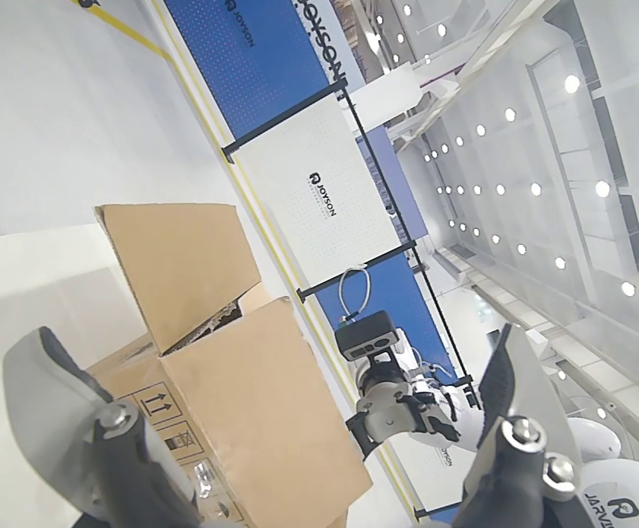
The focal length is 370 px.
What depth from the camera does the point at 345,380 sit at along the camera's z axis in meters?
3.536

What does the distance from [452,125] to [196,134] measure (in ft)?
23.083

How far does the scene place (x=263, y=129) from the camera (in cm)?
312.2

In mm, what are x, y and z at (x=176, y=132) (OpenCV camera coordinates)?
(-932, -851, 2502)

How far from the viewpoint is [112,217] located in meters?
0.272

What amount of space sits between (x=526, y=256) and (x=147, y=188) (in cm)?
781.5

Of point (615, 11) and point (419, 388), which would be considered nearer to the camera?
point (419, 388)

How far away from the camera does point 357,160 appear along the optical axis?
3069 millimetres

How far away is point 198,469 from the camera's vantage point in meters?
0.285

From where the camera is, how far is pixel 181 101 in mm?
2822

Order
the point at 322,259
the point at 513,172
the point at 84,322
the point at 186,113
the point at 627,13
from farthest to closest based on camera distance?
the point at 513,172, the point at 627,13, the point at 322,259, the point at 186,113, the point at 84,322

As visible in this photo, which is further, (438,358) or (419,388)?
(438,358)

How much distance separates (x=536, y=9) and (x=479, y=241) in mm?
4413

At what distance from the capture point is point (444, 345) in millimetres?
3246

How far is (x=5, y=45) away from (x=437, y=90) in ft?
22.752

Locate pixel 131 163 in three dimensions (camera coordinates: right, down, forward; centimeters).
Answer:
(-91.8, -49.0, 185.3)

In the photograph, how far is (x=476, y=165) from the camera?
8.122 metres

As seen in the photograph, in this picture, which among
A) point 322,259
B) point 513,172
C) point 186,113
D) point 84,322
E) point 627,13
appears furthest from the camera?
point 513,172

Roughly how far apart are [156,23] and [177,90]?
65.6 centimetres

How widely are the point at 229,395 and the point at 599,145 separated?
22.193 feet

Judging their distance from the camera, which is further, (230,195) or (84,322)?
(230,195)

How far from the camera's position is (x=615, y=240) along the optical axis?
550.4cm

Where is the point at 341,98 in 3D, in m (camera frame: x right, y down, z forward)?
(0.177, -1.308, 3.071)
